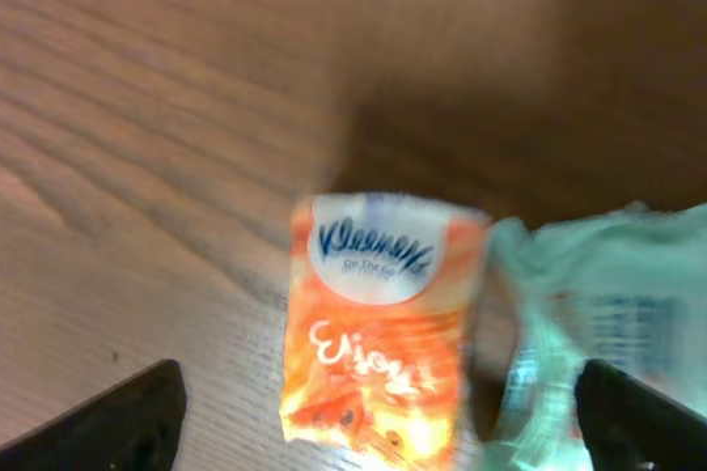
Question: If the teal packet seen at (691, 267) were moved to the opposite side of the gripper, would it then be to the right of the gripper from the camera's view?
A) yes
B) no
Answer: B

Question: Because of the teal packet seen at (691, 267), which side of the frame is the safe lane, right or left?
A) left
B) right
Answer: A

